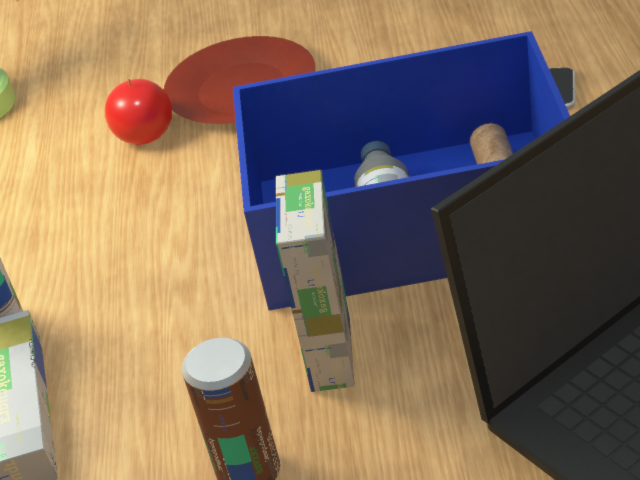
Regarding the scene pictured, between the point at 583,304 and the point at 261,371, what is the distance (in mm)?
286

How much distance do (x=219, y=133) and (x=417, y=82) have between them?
0.257 metres

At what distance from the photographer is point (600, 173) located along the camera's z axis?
3.242 ft

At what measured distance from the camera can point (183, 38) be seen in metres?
1.559

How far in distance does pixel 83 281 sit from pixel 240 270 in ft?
0.521

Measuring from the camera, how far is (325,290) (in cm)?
99.7

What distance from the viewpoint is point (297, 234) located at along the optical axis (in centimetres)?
96.8

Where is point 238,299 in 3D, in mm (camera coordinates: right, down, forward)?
(-77, 56, 1179)

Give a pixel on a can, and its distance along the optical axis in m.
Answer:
(231,410), 0.931 m

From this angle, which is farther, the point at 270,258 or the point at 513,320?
the point at 270,258

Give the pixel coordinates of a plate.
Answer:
[227, 68]

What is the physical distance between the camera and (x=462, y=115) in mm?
1278

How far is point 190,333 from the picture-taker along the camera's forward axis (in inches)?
45.42

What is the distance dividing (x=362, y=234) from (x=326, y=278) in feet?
0.436

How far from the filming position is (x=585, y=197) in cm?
98.7

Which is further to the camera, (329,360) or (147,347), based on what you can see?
(147,347)

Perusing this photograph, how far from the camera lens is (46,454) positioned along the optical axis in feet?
3.356

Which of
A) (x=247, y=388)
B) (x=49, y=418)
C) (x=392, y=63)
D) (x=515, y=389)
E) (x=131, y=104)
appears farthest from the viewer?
(x=131, y=104)

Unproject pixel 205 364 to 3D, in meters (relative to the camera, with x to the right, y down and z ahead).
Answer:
(-0.085, 0.093, 0.930)
